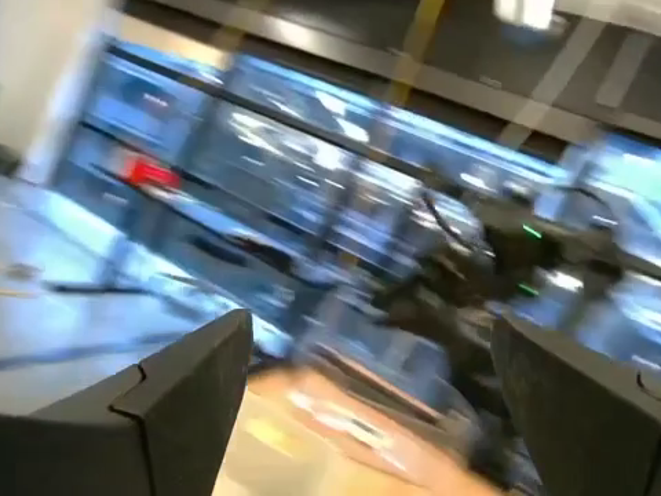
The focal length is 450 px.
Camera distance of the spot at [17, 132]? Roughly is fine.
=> 4.4 m
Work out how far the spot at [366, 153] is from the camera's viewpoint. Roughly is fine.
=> 3.6 m
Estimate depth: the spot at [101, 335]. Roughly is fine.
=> 2.4 m
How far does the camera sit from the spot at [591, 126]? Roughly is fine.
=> 3.0 m
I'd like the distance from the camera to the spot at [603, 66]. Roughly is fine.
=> 3.0 m
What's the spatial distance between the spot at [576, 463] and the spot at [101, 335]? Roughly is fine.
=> 2.7 m
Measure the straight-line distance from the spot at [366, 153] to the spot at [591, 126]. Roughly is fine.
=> 1.6 m
